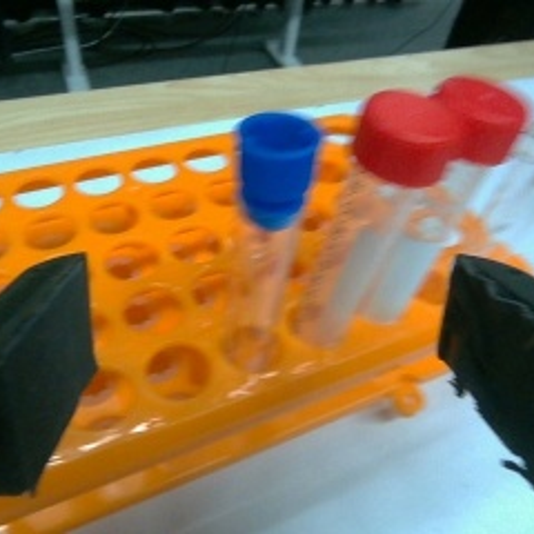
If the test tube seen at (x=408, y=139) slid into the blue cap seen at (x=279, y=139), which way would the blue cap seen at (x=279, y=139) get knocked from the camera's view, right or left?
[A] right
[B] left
B

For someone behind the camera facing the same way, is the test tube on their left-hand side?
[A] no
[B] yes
A

